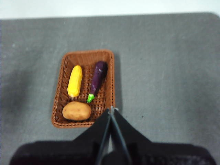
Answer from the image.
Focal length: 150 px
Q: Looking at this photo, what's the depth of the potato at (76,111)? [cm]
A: around 46.8 centimetres
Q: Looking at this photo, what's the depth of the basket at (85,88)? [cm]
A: around 56.9 centimetres
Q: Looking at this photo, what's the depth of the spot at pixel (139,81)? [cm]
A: around 57.2 centimetres
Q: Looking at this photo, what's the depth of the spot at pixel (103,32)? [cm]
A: around 71.3 centimetres
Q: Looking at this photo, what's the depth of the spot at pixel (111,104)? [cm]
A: around 48.1 centimetres
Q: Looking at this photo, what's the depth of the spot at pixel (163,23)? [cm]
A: around 71.4 centimetres
